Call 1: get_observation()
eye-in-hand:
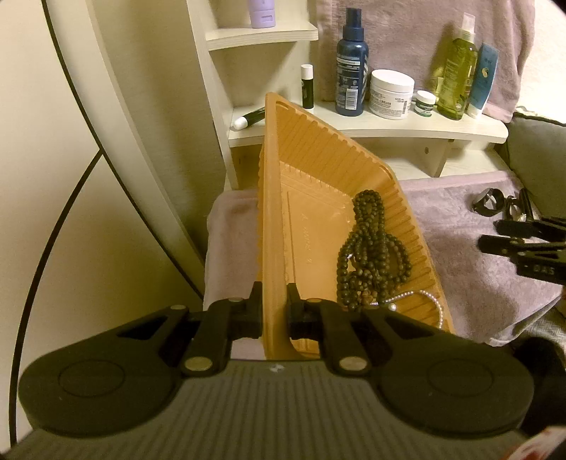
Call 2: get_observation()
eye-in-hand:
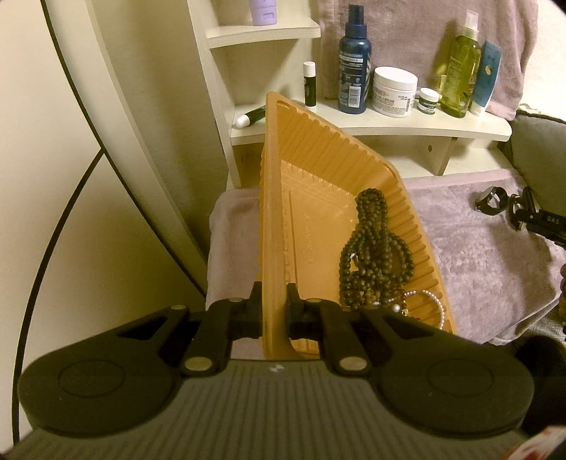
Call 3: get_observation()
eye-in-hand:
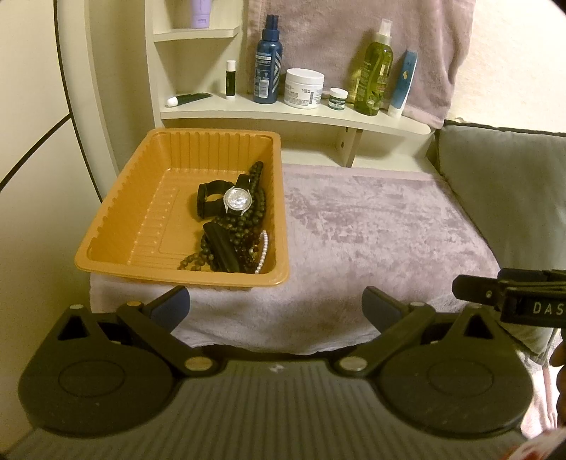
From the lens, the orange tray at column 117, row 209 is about 27.5 centimeters away.
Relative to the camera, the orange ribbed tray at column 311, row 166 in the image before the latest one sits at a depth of 31.7 centimeters.
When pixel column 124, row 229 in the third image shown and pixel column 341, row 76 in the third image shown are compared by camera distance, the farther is pixel column 341, row 76 in the third image shown.
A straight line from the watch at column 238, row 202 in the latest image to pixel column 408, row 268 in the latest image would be 24.3 centimeters long.
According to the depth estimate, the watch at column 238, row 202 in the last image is 32.3 centimeters from the camera.
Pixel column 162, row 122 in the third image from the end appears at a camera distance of 39.5 centimeters.
